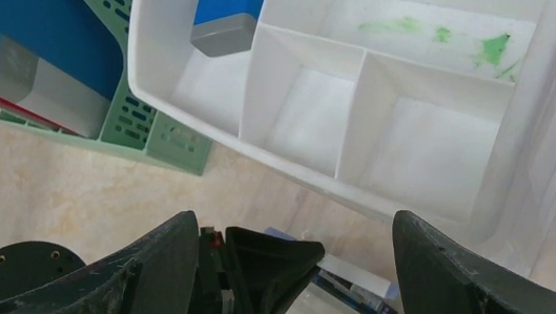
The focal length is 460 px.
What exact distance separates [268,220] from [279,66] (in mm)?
267

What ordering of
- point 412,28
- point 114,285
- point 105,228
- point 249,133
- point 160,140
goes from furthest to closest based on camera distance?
point 105,228 → point 160,140 → point 249,133 → point 412,28 → point 114,285

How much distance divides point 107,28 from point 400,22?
1.260 ft

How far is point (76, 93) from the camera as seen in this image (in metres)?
0.483

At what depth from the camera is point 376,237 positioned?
1.369 ft

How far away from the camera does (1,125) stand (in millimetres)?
834

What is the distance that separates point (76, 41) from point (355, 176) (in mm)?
377

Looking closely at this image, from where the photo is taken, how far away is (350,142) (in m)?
0.203

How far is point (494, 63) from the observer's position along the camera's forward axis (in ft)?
0.656

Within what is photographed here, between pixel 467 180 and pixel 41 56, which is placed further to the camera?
pixel 41 56

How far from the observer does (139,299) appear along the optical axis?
0.096 meters

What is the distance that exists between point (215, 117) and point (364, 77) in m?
0.117

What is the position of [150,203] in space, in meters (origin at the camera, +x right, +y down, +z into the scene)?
(-0.159, 0.058, 0.585)

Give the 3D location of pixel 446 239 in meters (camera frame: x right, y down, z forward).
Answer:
(0.043, 0.021, 0.113)

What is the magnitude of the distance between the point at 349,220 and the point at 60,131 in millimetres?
373

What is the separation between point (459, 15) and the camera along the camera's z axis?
0.213 metres

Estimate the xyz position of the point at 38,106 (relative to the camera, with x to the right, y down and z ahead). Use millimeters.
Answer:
(-233, -49, 456)

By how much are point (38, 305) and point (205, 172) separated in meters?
0.477

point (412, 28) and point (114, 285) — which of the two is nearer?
point (114, 285)

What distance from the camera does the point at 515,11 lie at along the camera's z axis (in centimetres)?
19.3

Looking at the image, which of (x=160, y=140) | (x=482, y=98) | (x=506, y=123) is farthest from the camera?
(x=160, y=140)

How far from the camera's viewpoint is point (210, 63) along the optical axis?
297 millimetres

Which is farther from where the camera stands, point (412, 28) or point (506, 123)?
point (412, 28)
